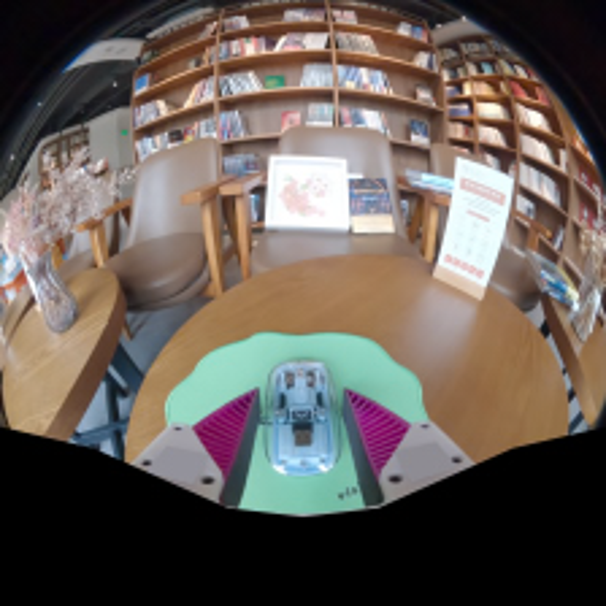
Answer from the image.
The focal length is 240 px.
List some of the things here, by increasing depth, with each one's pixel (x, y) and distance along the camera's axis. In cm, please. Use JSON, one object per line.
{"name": "green mat", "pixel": [358, 363], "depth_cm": 24.2}
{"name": "white sign", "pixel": [472, 244], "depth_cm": 31.1}
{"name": "brown leather chair", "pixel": [163, 261], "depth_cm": 67.4}
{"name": "brown leather chair", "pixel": [366, 152], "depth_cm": 77.7}
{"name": "book", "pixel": [369, 198], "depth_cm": 78.3}
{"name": "white framed picture", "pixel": [304, 193], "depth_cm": 79.5}
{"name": "book", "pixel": [320, 114], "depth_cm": 129.5}
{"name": "book", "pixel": [417, 131], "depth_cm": 135.2}
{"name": "book", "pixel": [288, 117], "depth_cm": 148.7}

